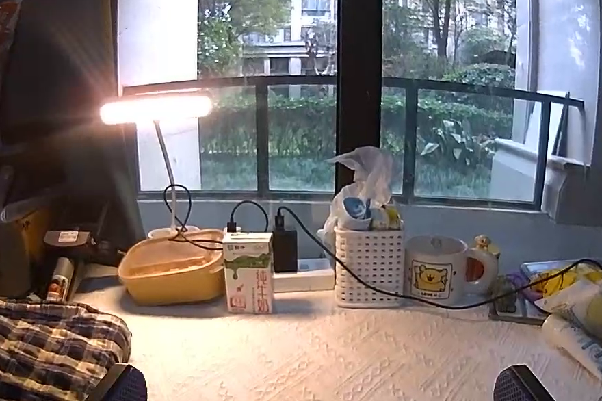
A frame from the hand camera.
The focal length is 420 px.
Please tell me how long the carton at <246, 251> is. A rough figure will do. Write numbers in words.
eleven centimetres
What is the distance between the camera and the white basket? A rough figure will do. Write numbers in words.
fifty-eight centimetres
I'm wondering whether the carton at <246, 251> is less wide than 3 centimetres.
no
